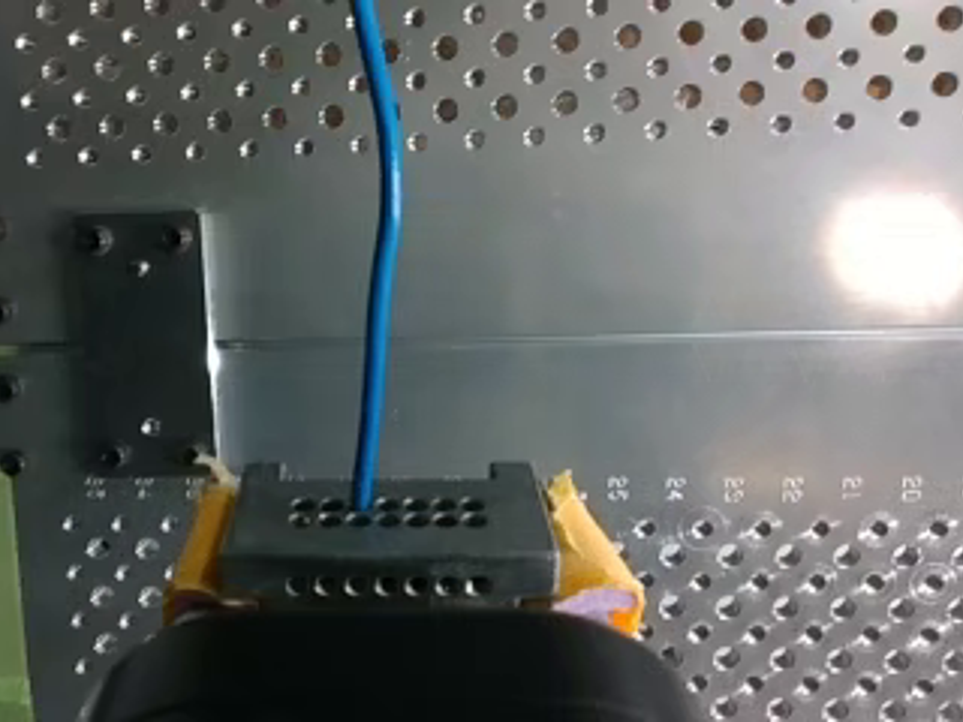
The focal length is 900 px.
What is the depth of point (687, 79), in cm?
30.2
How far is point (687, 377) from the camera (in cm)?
32.0
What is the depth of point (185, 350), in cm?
33.7
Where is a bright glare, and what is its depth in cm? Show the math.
Position in the image: (901, 251)
Opposite edges: (901, 194), (901, 308)
Apparent span = 308 − 194 = 114 px
True span ≈ 3.8 cm
Depth = focal length × true span ÷ apparent span = 900 × 3.8 ÷ 114 = 30.0 cm
